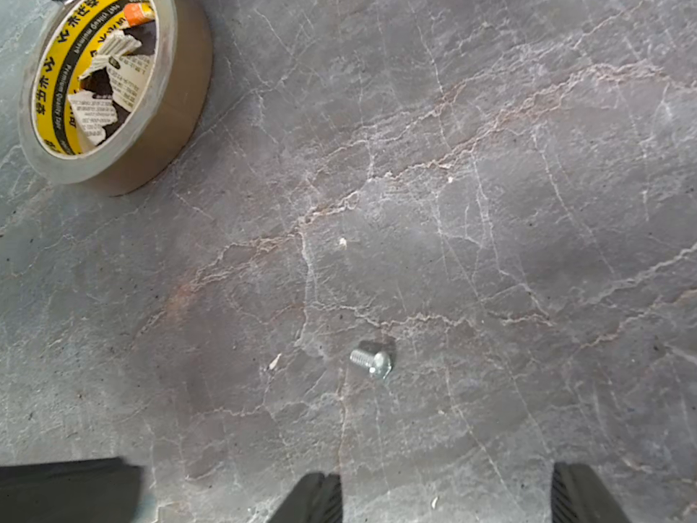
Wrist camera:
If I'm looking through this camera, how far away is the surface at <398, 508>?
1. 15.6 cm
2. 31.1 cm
1
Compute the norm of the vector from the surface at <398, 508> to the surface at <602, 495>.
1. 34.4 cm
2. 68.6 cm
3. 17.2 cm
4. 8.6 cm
4
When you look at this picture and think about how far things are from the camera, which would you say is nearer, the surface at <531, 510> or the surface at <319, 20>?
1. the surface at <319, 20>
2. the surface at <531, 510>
2
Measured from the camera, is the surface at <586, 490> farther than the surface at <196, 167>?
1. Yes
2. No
2
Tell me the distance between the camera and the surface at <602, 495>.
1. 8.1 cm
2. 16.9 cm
1
